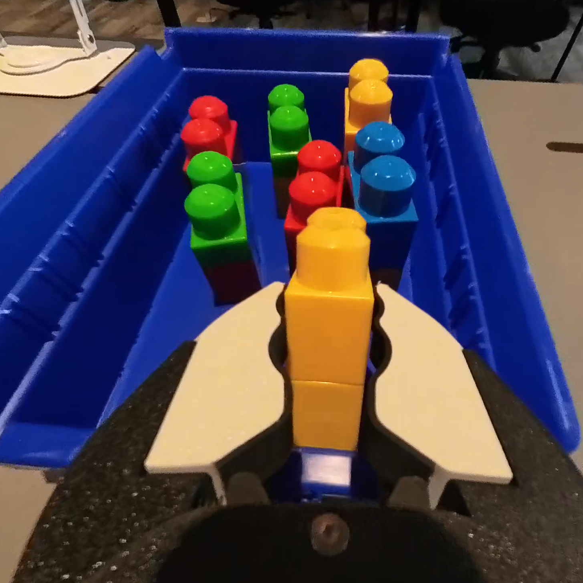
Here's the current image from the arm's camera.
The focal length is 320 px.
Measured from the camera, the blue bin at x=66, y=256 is 7.2 inches away.
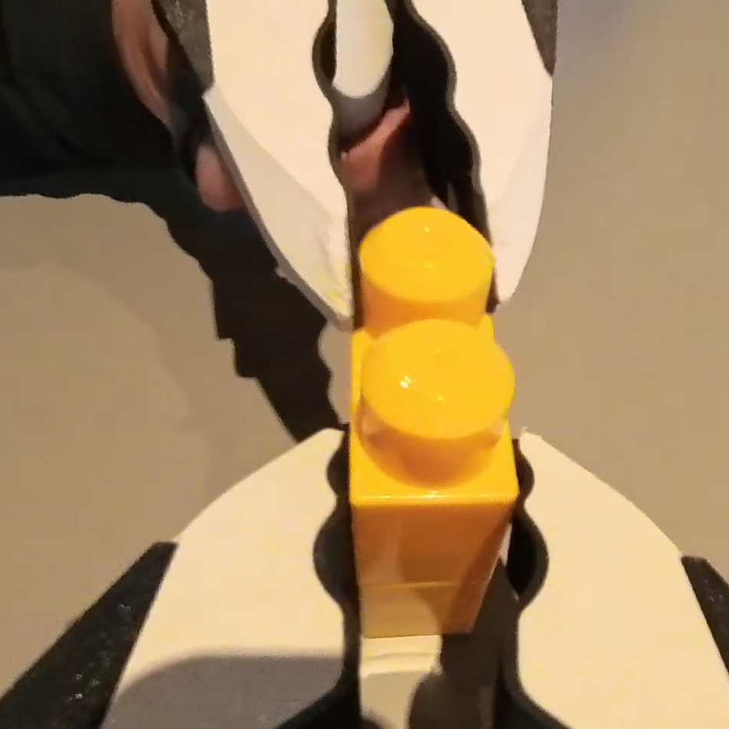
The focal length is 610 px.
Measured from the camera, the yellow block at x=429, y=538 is 4.5 inches away.
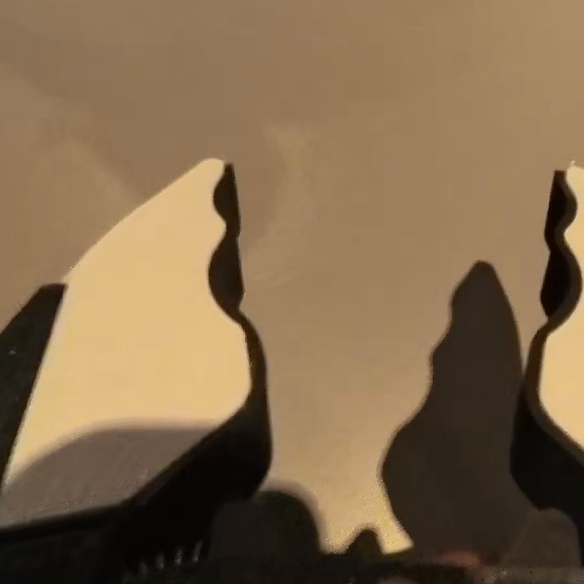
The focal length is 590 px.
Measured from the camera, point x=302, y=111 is 8.7 inches away.
